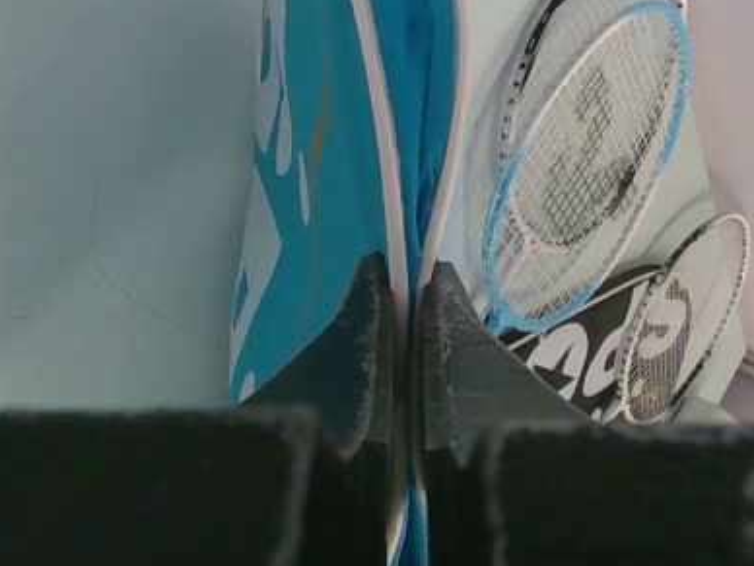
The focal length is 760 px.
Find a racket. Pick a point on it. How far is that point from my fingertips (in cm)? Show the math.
Where the fingertips would meet: at (413, 275), depth ≈ 14.9 cm
Racket: at (578, 183), depth ≈ 51.8 cm
Ahead = object depth - fingertip depth = 51.8 - 14.9 = 36.9 cm
Right of the fingertips ≈ 10.8 cm
Down from the fingertips ≈ -1.8 cm
Straight-line distance = √(ahead² + right² + down²) = √(36.9² + 10.8² + (-1.8)²) = 38.5 cm
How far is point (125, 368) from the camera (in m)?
0.321
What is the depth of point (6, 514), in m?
0.032
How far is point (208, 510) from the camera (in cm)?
3.2
